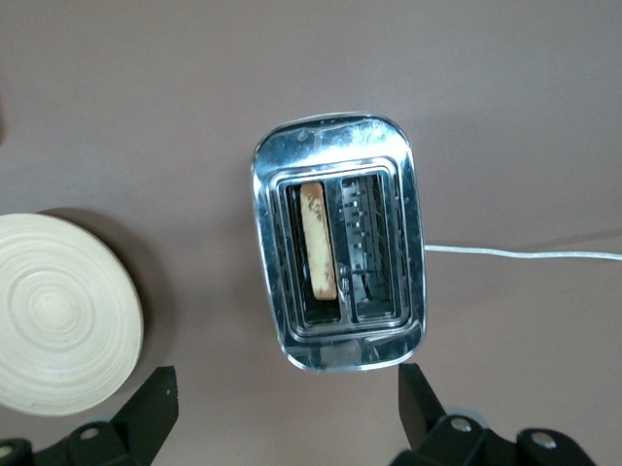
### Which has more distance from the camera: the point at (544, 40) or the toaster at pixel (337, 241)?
point at (544, 40)

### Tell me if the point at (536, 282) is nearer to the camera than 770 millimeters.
yes

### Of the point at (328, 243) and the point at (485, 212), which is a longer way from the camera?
point at (485, 212)

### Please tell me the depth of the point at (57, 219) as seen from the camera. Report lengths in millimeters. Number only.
507

